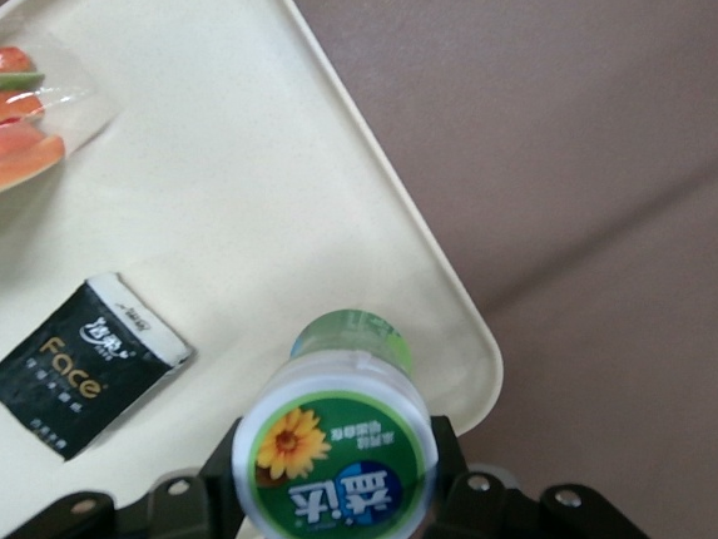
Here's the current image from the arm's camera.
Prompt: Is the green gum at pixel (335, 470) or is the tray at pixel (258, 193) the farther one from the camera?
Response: the tray

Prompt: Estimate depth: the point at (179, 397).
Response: about 24.6 centimetres

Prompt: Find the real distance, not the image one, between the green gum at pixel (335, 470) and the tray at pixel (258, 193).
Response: about 13.8 centimetres

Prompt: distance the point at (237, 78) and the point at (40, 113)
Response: about 9.0 centimetres

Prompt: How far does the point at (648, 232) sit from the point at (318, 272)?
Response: about 15.5 centimetres

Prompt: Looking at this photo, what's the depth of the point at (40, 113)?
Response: about 21.9 centimetres

